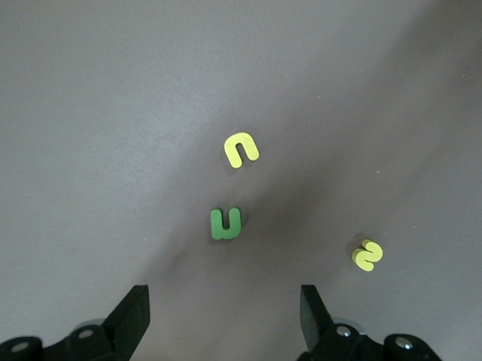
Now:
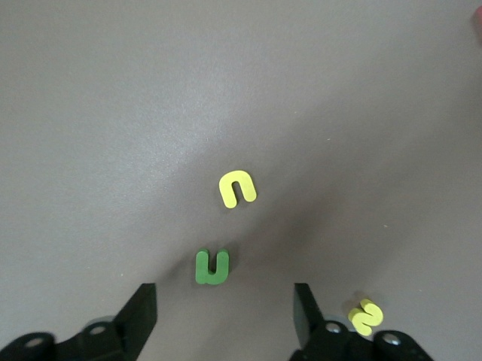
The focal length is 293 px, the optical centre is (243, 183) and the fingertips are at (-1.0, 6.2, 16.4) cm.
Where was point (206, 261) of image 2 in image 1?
[220, 218]
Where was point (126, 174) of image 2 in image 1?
[138, 147]
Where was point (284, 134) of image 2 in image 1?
[278, 96]
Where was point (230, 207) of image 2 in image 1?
[236, 167]
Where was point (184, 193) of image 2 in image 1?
[193, 159]
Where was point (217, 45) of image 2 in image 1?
[208, 18]
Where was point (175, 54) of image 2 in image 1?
[170, 30]
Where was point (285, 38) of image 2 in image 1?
[270, 6]
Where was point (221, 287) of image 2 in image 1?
[236, 241]
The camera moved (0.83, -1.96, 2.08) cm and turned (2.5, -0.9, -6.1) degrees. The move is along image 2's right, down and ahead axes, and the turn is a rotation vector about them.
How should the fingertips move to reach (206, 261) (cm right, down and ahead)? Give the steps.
In image 1: (220, 218)
Lens distortion: small
With the camera's turn undone = (220, 218) rotated by (-2.5, 0.9, 6.1) degrees = (220, 229)
Disparity in y = 229 - 261 = -32 px
Pixels from centre = 229 - 183 = 46 px
Depth = (focal length * move down - pixels from centre * move ahead) / disparity = (293 * (-1.96) - 46 * 2.08) / (-32) = (-574.28 - 95.68) / (-32) = -669.96 / (-32) = 20.9 cm
Right of the camera = (x - centre x) * depth / focal length = (206 - 243) * 20.9 / 293 = -2.6 cm
Down from the camera = (y - centre y) * depth / focal length = (261 - 183) * 20.9 / 293 = 5.6 cm
Offset = (right, down, depth) - fingertips = (-2.6, 5.6, 20.9) - (-1.0, 6.2, 16.4) = (-1.6, -0.6, 4.5) cm
If I closed now, would that point be between the fingertips? no
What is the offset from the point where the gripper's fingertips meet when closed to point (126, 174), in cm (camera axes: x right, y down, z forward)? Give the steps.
In image 1: (138, 147)
Lens distortion: small
With the camera's turn undone = (138, 147) rotated by (-2.5, 0.9, 6.1) degrees = (147, 149)
Disparity in y = 149 - 174 = -25 px
Pixels from centre = 149 - 183 = -34 px
Depth = (focal length * move down - pixels from centre * move ahead) / disparity = (293 * (-1.96) - (-34) * 2.08) / (-25) = (-574.28 - (-70.72)) / (-25) = -503.56 / (-25) = 20.1 cm
Right of the camera = (x - centre x) * depth / focal length = (126 - 243) * 20.1 / 293 = -8.0 cm
Down from the camera = (y - centre y) * depth / focal length = (174 - 183) * 20.1 / 293 = -0.6 cm
Offset = (right, down, depth) - fingertips = (-8.0, -0.6, 20.1) - (-1.0, 6.2, 16.4) = (-7.0, -6.8, 3.7) cm
If I closed now, would that point be between the fingertips? no
